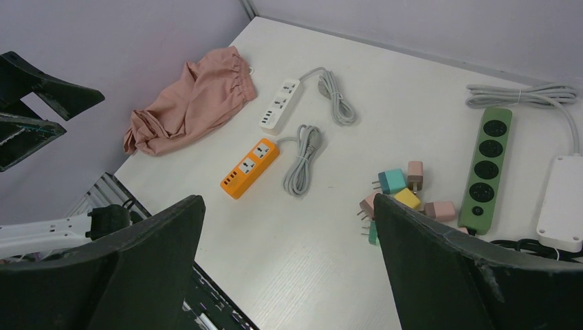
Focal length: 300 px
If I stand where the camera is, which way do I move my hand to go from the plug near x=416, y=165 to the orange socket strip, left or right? Left.
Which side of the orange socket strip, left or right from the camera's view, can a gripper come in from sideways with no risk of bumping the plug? Left.
